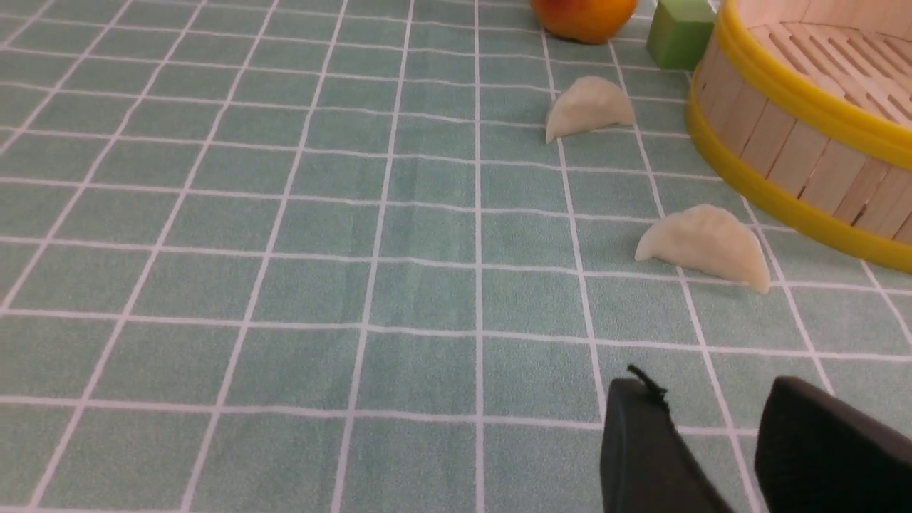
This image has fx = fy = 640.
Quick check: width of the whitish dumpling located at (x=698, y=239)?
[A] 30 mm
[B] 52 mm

A

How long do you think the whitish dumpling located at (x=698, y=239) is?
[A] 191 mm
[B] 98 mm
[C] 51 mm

C

